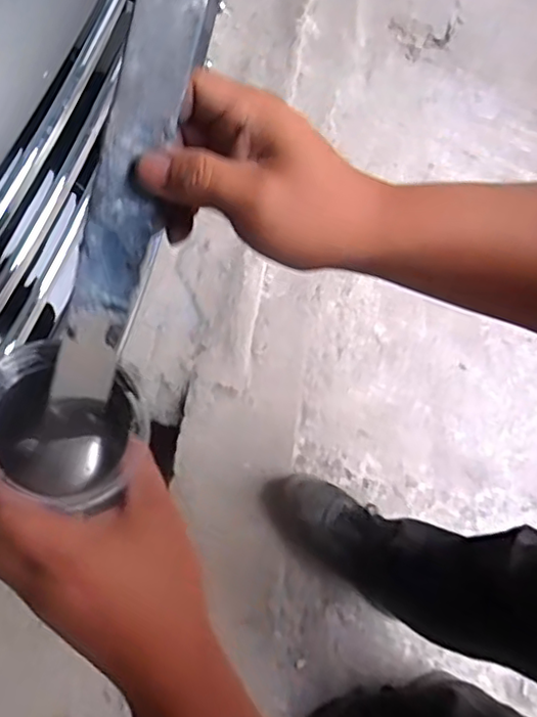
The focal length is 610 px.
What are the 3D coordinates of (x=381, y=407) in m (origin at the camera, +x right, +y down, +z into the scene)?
(0.188, 0.064, 1.266)

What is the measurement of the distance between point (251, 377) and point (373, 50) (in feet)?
3.088

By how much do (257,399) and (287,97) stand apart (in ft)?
2.185

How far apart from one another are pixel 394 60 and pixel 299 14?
27.6 cm

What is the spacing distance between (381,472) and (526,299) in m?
0.865

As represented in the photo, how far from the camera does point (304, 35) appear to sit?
1.451 meters

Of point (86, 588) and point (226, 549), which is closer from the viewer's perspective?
point (86, 588)

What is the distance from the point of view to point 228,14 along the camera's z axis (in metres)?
1.422

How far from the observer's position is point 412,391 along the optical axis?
51.19 inches

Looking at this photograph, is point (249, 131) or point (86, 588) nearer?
point (249, 131)

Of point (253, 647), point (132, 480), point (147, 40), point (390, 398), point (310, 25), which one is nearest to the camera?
point (147, 40)

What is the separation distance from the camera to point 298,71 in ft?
4.383

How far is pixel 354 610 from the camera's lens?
1121 millimetres

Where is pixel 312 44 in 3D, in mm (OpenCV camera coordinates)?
(119, -783, 1434)

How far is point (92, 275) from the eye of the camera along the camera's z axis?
291 mm

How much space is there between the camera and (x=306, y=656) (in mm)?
1072

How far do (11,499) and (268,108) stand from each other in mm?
219

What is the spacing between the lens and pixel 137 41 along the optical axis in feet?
0.773

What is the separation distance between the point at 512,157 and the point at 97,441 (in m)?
1.448

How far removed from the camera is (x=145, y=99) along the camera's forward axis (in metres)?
0.252

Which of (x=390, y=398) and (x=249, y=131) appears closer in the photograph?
(x=249, y=131)

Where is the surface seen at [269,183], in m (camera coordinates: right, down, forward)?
(0.000, -0.076, 0.259)

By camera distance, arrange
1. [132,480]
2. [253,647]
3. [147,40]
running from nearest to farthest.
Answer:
[147,40] → [132,480] → [253,647]
